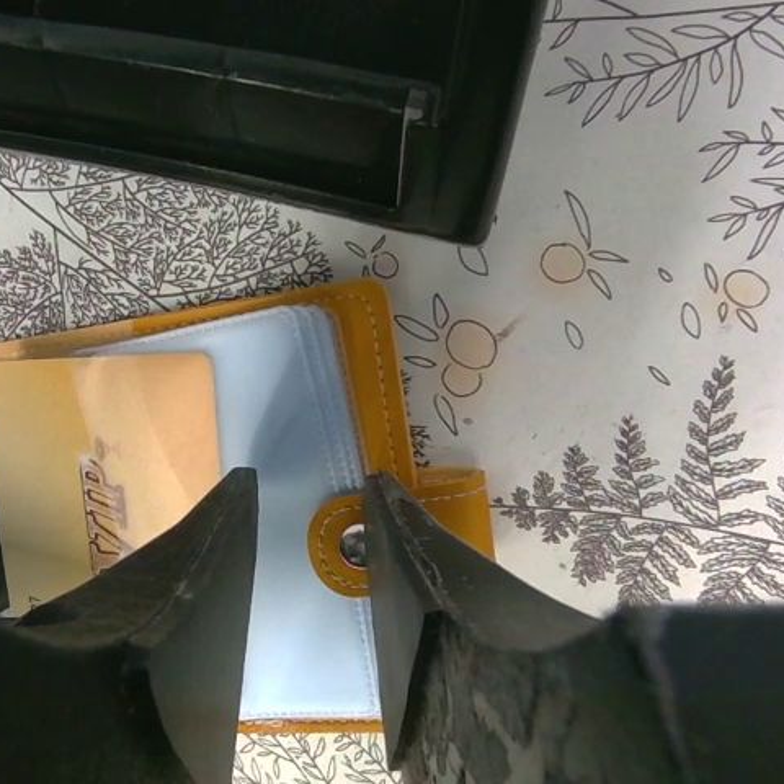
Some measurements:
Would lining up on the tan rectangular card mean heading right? nope
